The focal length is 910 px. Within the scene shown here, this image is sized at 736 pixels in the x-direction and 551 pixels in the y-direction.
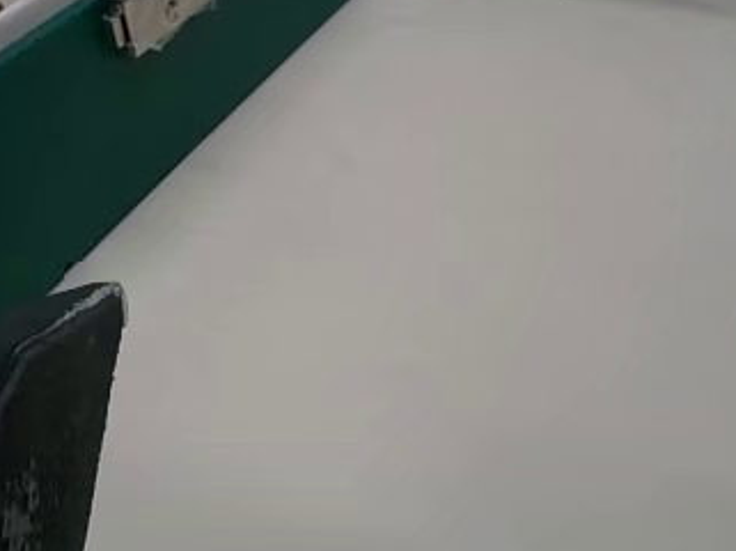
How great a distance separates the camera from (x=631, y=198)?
22.0cm

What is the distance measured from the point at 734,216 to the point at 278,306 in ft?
0.357

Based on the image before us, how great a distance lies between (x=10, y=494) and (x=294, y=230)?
15.1 centimetres

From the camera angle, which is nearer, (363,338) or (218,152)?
(363,338)

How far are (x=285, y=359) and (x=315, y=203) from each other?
52 millimetres

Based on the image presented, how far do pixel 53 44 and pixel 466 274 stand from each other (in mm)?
102

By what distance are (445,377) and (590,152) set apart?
0.086m

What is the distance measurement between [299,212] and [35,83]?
6.9 centimetres

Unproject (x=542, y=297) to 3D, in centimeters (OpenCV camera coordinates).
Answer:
(3.8, 0.5, 19.6)

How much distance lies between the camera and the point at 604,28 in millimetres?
283

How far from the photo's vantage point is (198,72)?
23.7 centimetres

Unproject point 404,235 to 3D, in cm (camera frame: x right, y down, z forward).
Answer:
(0.9, -1.0, 21.4)

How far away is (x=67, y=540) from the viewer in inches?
3.31

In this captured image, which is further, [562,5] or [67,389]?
[562,5]

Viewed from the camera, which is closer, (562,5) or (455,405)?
(455,405)

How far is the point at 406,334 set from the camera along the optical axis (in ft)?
0.624

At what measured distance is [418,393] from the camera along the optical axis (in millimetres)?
178

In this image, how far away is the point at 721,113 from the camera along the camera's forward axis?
0.803 ft

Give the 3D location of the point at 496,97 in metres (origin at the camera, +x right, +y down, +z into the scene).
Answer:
(0.037, -0.051, 0.258)

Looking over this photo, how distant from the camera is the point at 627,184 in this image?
0.733ft

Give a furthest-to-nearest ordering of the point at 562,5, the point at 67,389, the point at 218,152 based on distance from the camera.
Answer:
1. the point at 562,5
2. the point at 218,152
3. the point at 67,389

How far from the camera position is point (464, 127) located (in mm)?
246

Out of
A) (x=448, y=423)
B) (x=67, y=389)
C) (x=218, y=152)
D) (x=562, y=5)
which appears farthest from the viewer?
(x=562, y=5)
